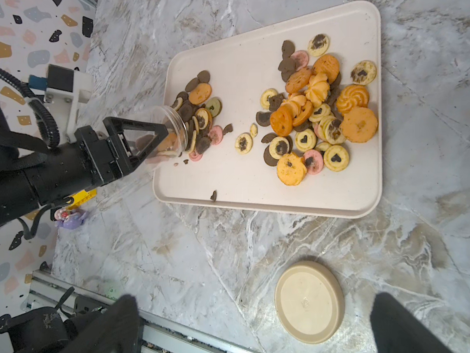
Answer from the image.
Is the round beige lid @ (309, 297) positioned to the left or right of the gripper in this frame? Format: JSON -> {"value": "right"}
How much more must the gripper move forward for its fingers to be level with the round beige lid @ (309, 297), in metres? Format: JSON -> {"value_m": 0.145}
